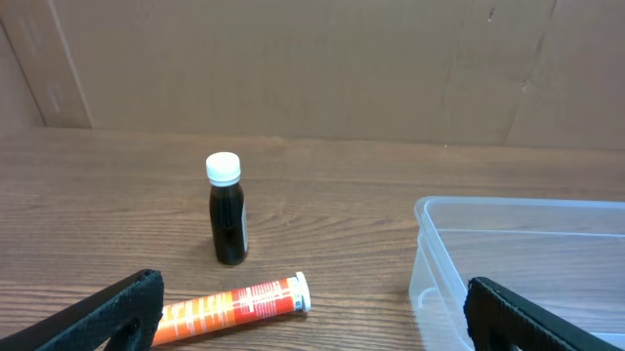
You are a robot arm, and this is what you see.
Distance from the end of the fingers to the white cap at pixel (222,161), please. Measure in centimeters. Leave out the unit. 21.2
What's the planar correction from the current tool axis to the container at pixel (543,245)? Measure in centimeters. right by 21.5 / down by 11.5
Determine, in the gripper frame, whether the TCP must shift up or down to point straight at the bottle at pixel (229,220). down
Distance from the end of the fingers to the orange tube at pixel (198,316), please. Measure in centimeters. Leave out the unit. 19.1
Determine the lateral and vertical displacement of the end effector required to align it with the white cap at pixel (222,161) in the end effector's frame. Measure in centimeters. left by 8.2 / down by 4.0
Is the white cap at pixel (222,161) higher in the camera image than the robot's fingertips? yes
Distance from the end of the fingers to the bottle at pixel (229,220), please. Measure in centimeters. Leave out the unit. 21.7
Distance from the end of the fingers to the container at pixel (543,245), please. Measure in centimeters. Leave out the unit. 29.5
